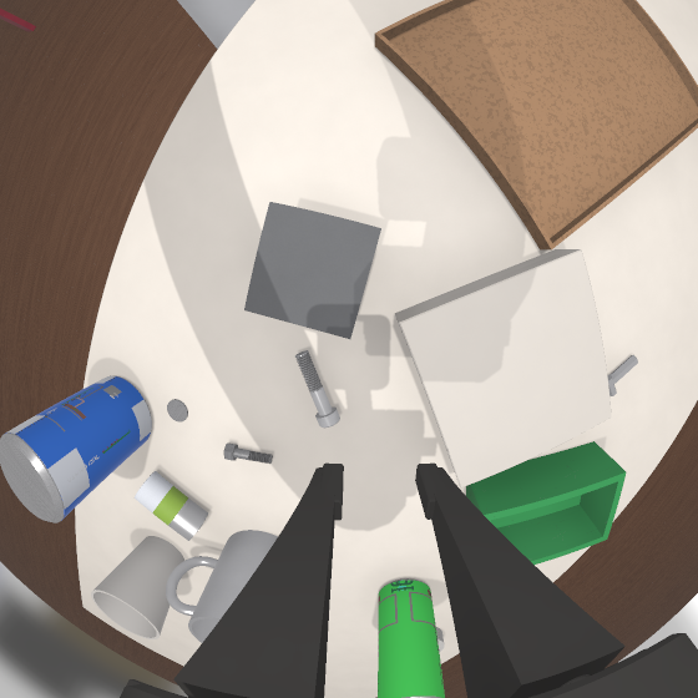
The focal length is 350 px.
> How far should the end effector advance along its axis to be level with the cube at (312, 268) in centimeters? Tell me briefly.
7.0 cm more.
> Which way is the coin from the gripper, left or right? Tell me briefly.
Left for the coin.
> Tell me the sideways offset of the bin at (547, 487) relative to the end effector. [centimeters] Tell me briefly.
My estimate is 13.1 cm right.
